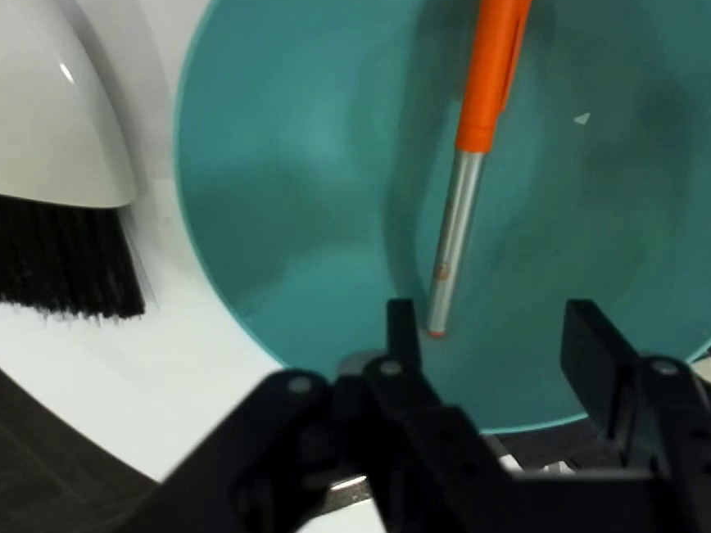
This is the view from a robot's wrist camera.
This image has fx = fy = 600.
<question>From the spot at (497, 502), how far is the spot at (156, 463) in inches? Leave out the unit.</question>
<answer>12.0</answer>
<question>is there a round teal bowl here
Reply YES or NO.</question>
<answer>YES</answer>
<question>Of the spot at (461, 235) and the spot at (22, 453), which is a longer way from the camera?</question>
<answer>spot at (22, 453)</answer>
